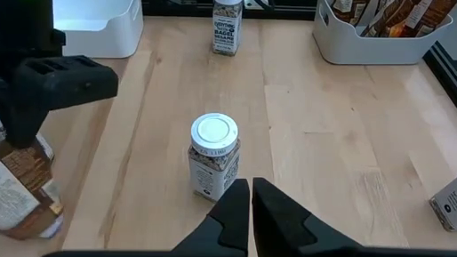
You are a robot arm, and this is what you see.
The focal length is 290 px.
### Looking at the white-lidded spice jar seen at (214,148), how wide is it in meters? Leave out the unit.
0.052

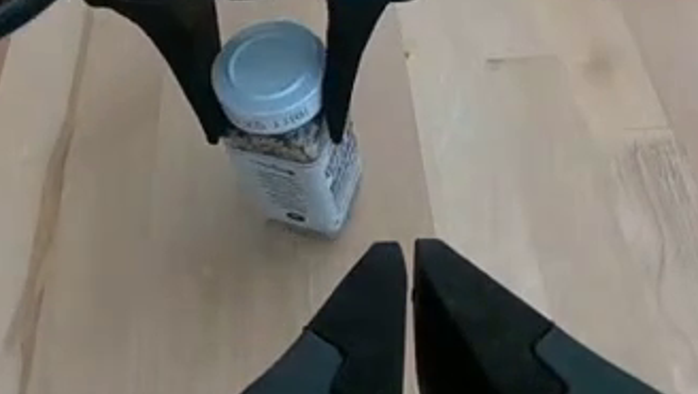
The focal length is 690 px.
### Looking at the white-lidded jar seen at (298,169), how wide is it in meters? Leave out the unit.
0.041

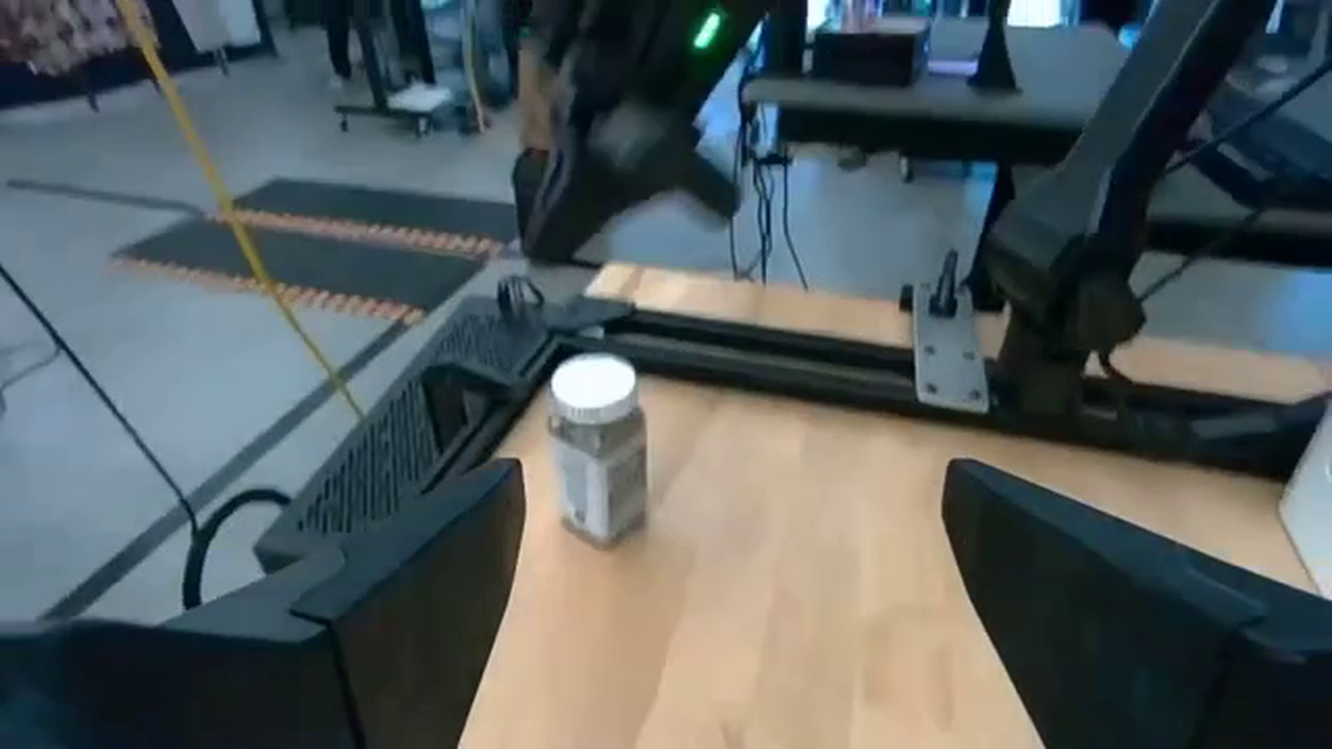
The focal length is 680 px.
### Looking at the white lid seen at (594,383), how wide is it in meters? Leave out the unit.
0.043

